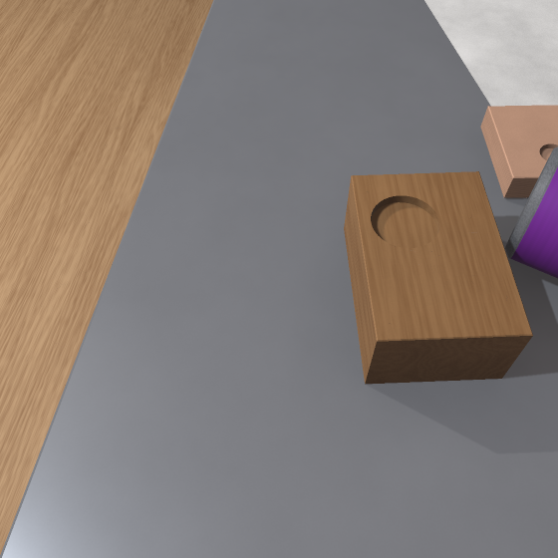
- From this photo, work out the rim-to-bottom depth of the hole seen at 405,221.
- approx. 0.5 centimetres
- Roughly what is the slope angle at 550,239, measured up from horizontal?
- approx. 73°
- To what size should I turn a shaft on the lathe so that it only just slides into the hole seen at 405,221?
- approx. 3.5 centimetres
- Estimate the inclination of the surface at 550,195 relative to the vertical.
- approx. 52°
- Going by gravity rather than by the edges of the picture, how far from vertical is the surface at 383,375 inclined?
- approx. 0°
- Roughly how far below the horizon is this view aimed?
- approx. 55°
